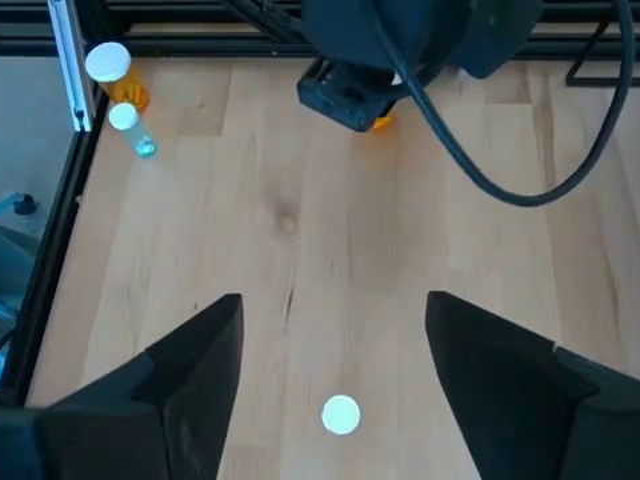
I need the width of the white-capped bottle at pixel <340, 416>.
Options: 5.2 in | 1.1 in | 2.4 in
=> 1.1 in
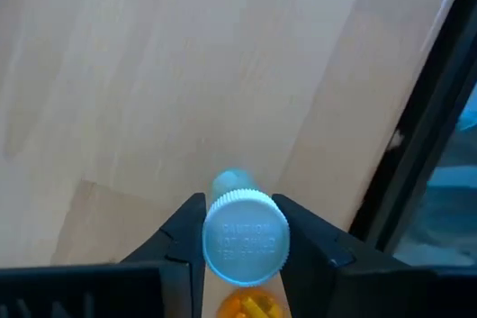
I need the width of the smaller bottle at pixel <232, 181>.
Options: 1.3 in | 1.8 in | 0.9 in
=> 0.9 in
